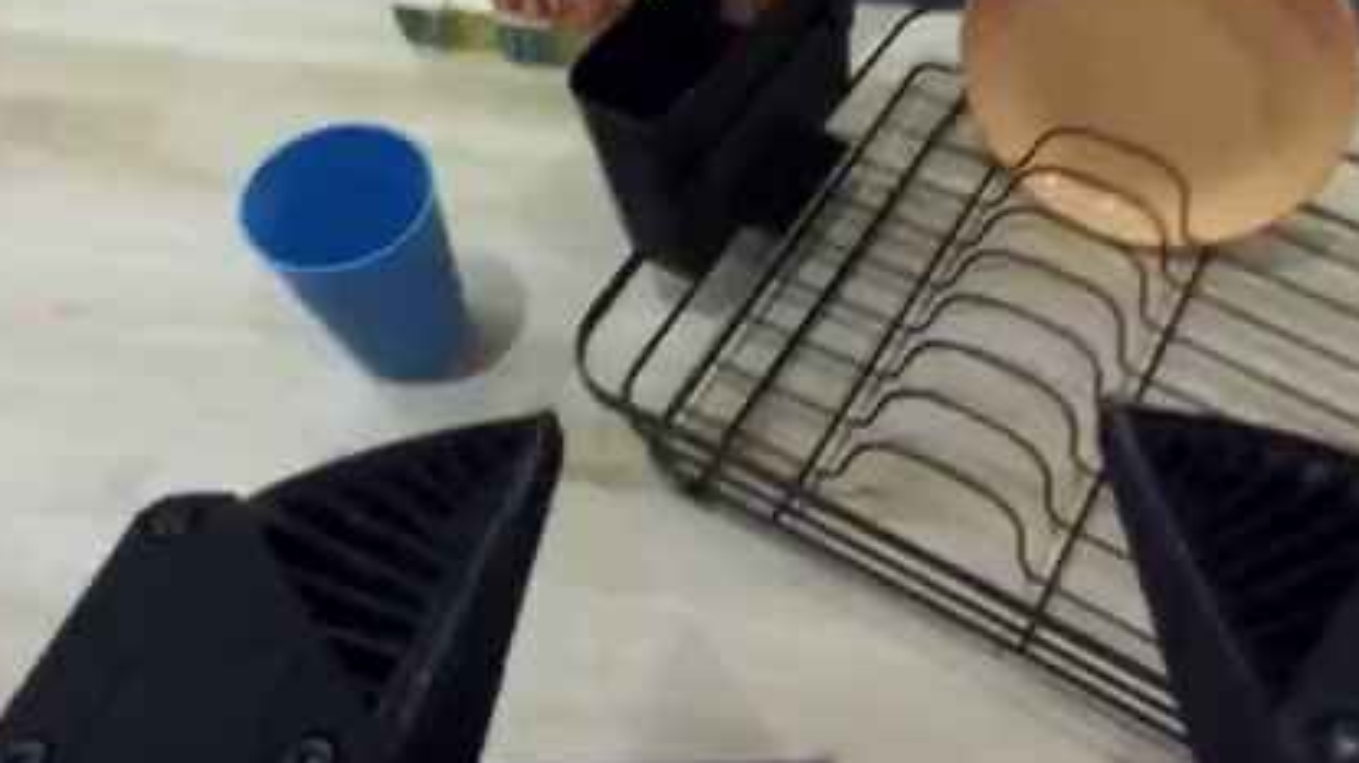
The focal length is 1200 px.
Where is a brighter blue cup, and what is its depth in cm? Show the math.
Pixel: (335, 204)
Edges: (318, 129), (384, 379)
Apparent span = sqrt((384 - 318)^2 + (379 - 129)^2) = 259 px
True span ≈ 11.3 cm
Distance from the camera = focal length * true span / apparent span = 1200 * 11.3 / 259 = 52.4 cm
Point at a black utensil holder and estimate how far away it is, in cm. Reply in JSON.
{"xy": [708, 96], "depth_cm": 47.0}
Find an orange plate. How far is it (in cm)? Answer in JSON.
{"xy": [1160, 37], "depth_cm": 53.8}
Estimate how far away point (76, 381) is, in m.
0.545
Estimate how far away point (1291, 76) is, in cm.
51.3
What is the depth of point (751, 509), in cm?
50.9
